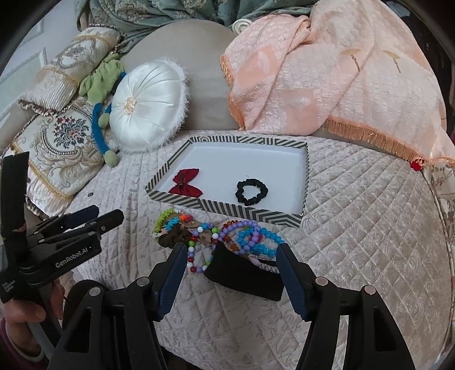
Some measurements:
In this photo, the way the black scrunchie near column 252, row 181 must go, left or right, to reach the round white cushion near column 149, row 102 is left.
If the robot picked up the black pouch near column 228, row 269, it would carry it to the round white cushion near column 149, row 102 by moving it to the left in the frame.
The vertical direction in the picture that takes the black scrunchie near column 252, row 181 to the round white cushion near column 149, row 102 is up.
